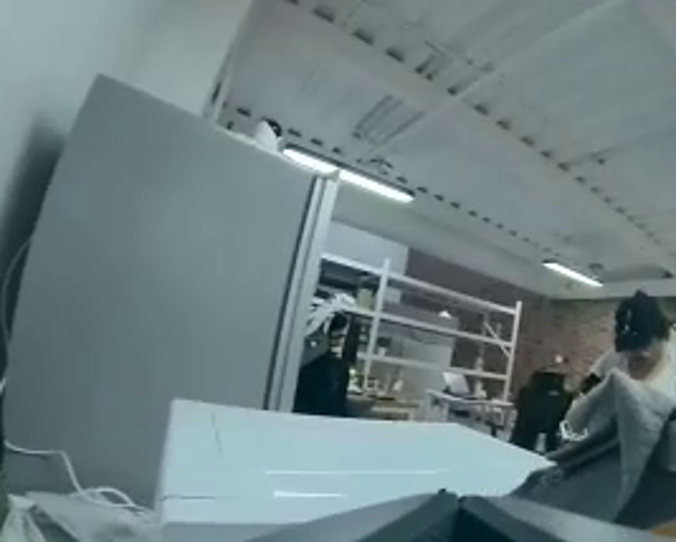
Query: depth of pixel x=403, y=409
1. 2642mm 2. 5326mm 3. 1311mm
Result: 1
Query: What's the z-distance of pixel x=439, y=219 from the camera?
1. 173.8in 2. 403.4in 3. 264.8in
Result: 1
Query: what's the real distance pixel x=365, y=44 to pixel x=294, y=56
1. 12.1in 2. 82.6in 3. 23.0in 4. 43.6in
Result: 3
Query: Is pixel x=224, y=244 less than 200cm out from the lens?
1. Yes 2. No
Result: 1
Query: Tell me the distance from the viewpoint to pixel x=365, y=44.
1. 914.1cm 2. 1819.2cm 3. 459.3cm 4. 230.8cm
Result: 4
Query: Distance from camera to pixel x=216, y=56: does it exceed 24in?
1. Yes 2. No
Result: 1
